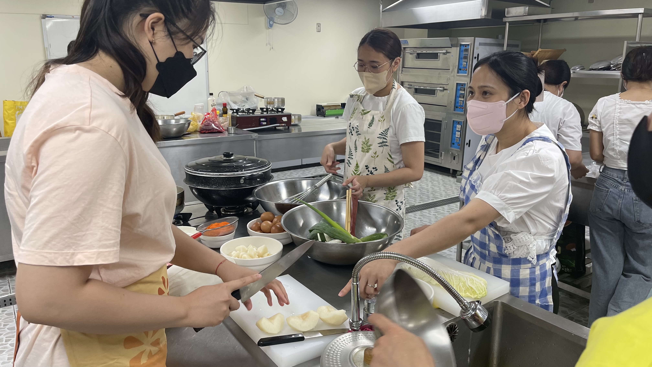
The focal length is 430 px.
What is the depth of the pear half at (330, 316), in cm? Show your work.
Endpoints: (316, 310), (346, 319)
Real size: about 8.3 cm
Size in the image = sqrt((346 - 316)^2 + (319 - 310)^2) = 31 px
Distance = focal length * real size / size in the image = 430 * 8.3 / 31 = 115.1 cm
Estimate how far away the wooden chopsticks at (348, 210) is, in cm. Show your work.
Endpoints: (350, 187), (347, 232)
Real size: about 18.4 cm
Size in the image = sqrt((350 - 347)^2 + (232 - 187)^2) = 45 px
Distance = focal length * real size / size in the image = 430 * 18.4 / 45 = 175.8 cm
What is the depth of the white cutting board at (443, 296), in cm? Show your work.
Endpoints: (397, 264), (489, 301)
Real size: about 30.9 cm
Size in the image = sqrt((489 - 397)^2 + (301 - 264)^2) = 99 px
Distance = focal length * real size / size in the image = 430 * 30.9 / 99 = 134.2 cm
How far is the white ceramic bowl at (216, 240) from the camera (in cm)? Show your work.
Endpoints: (199, 240), (233, 237)
Real size: about 13.6 cm
Size in the image = sqrt((233 - 199)^2 + (240 - 237)^2) = 34 px
Distance = focal length * real size / size in the image = 430 * 13.6 / 34 = 172.0 cm
